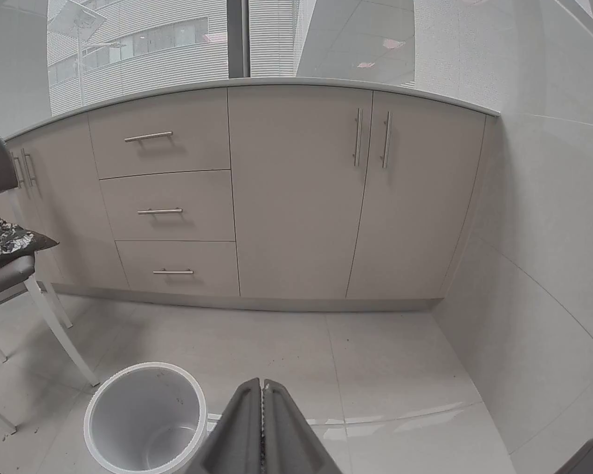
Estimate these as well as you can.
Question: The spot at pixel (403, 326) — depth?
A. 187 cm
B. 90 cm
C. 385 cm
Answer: B. 90 cm

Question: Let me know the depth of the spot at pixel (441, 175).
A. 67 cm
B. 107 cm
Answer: A. 67 cm

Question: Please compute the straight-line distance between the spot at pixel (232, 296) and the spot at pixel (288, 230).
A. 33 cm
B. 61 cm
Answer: A. 33 cm

